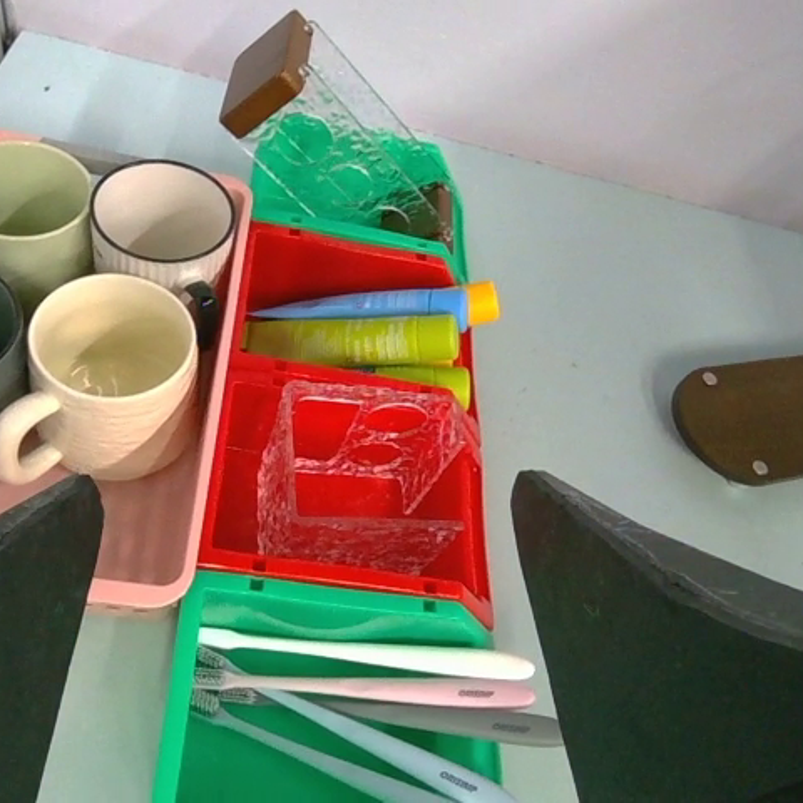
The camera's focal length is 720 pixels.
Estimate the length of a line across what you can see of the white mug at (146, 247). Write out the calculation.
Actual span: about 7.9 cm
Endpoints: (93, 240), (227, 260)
Apparent span = sqrt((227 - 93)^2 + (260 - 240)^2) = 135 px
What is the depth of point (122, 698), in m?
0.383
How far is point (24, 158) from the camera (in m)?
0.462
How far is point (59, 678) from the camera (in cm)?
12.6
